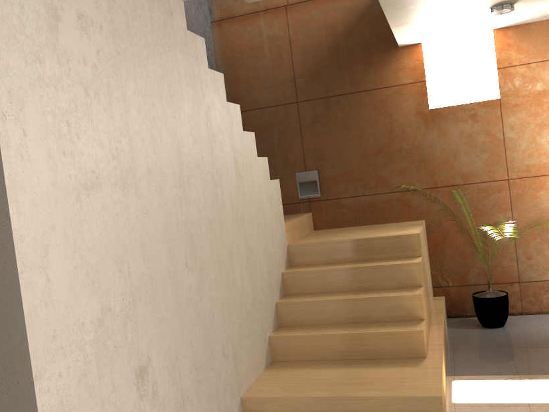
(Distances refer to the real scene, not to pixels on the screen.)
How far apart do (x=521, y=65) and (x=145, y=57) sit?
3.64m

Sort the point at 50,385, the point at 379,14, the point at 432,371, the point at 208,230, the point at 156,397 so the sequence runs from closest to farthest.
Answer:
the point at 50,385
the point at 156,397
the point at 208,230
the point at 432,371
the point at 379,14

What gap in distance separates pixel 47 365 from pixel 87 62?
3.84ft

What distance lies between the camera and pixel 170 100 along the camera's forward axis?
3014 mm

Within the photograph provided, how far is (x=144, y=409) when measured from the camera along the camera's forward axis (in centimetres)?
246

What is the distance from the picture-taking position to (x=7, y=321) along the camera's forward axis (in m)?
1.86

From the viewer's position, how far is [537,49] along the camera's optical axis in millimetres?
5100

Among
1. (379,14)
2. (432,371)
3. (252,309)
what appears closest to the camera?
(432,371)

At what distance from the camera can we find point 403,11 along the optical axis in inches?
165

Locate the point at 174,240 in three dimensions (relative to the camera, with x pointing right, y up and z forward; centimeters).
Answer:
(-49, -17, 289)

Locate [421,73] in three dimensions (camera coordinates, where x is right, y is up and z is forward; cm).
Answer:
(133, 120, 538)

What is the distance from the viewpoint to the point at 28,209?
191 cm

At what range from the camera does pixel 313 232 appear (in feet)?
18.4

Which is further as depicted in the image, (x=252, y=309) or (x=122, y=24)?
(x=252, y=309)

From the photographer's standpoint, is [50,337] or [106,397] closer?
[50,337]

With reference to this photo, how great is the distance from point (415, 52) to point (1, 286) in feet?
14.6

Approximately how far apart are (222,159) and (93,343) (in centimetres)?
169

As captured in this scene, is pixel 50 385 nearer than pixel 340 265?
Yes

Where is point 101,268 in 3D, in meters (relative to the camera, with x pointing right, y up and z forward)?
(-0.67, -0.24, 2.27)

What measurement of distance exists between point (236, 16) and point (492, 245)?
3222 millimetres

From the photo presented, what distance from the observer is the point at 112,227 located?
2.38 meters

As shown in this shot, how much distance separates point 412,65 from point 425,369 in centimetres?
290

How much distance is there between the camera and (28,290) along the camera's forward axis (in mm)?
1873
